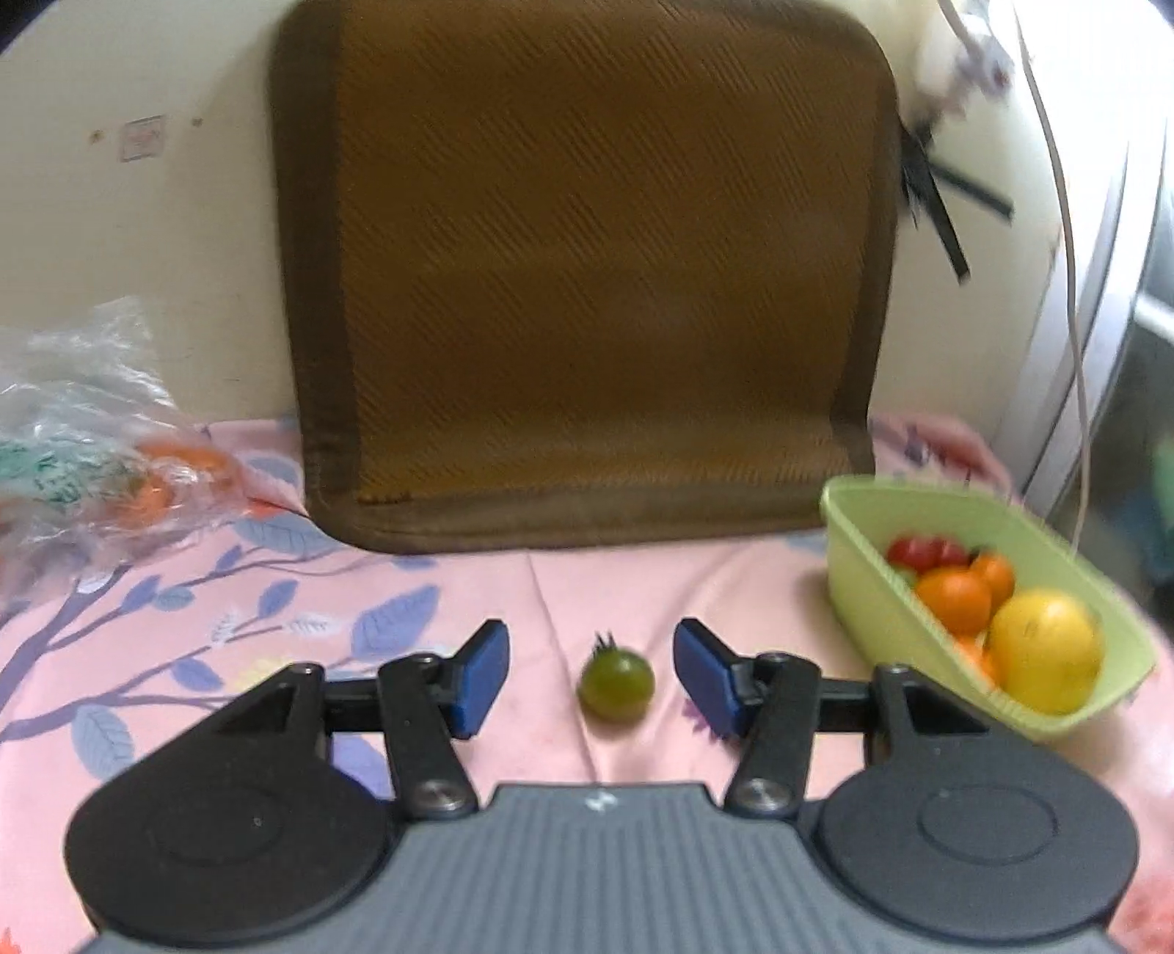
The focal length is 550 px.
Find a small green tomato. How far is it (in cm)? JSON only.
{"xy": [614, 683], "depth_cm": 17.9}
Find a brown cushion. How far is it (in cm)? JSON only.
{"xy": [588, 256], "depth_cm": 27.5}
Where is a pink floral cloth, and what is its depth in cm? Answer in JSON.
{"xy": [219, 624], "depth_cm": 18.8}
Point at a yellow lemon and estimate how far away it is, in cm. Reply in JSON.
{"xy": [1045, 649], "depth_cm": 16.7}
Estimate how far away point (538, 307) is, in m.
0.285
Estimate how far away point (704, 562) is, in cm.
27.9
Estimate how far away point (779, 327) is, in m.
0.326
